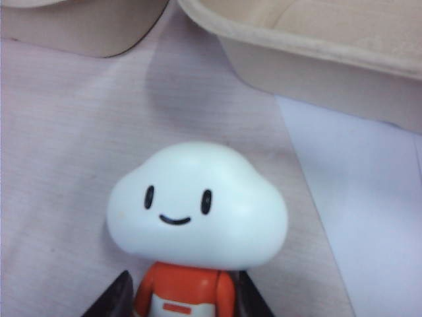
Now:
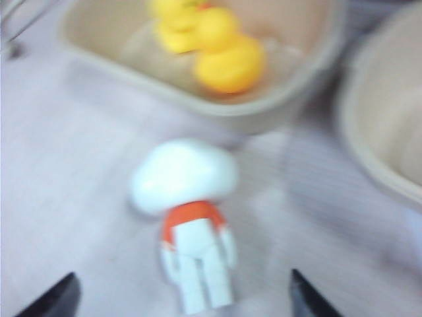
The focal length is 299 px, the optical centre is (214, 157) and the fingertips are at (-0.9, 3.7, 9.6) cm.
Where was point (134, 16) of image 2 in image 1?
out of view
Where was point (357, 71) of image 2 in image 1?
out of view
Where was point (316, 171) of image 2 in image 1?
[186, 80]
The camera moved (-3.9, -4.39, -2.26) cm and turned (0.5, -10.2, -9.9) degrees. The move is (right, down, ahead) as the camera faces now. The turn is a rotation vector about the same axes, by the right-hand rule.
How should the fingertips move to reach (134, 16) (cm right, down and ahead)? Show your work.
Match in image 1: out of view, so can't triangulate
Estimated depth ~ 24.7 cm
Right of the camera ~ -6.5 cm
Down from the camera ~ -11.5 cm
From the fingertips = (right, down, depth) - fingertips = (-6.5, -11.5, 24.7) - (-0.9, 3.7, 9.6) = (-5.6, -15.2, 15.1) cm
Between the fingers? no
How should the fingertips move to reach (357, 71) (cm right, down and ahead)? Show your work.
Match in image 1: out of view, so can't triangulate
Estimated depth ~ 13.7 cm
Right of the camera = (x - centre x) * depth / focal length = (357 - 214) * 13.7 / 299 = 6.6 cm
Down from the camera = (y - centre y) * depth / focal length = (71 - 157) * 13.7 / 299 = -3.9 cm
From the fingertips = (right, down, depth) - fingertips = (6.6, -3.9, 13.7) - (-0.9, 3.7, 9.6) = (7.5, -7.6, 4.1) cm
Between the fingers? no
